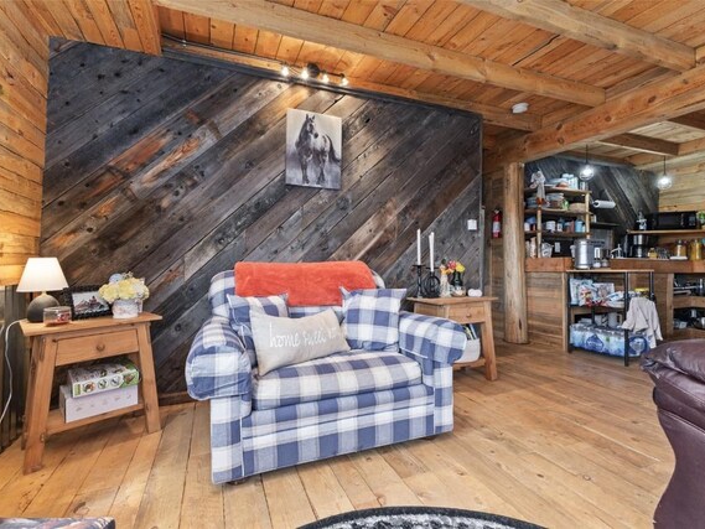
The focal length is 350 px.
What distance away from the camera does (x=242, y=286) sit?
2078 millimetres

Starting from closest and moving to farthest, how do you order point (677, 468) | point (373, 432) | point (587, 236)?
point (677, 468)
point (373, 432)
point (587, 236)

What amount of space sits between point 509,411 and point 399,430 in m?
0.92

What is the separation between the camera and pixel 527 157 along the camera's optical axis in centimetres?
399

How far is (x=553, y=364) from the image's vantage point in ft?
10.8

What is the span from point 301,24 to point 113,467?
255 centimetres

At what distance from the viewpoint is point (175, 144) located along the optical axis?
2.35 m

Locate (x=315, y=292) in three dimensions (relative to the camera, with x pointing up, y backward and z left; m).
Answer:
(-0.18, -2.24, 0.24)

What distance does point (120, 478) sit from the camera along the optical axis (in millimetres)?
1502

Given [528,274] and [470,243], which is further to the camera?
[528,274]

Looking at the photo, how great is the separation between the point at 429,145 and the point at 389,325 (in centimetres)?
189

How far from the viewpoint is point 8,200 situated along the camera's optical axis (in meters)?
1.73

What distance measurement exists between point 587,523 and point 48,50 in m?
3.56

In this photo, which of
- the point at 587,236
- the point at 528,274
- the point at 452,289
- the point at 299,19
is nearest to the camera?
the point at 299,19

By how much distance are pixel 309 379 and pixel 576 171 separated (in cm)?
538

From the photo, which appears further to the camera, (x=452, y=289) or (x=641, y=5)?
(x=452, y=289)

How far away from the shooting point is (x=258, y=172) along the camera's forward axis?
101 inches

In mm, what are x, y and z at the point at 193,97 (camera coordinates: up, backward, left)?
(1157, -2394, 1099)

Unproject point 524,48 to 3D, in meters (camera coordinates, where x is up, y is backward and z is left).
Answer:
(1.56, -2.61, -1.24)

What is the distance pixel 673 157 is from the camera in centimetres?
515

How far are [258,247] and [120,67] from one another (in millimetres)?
1442

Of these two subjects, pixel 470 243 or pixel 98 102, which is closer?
pixel 98 102

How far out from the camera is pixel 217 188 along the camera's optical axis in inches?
96.1
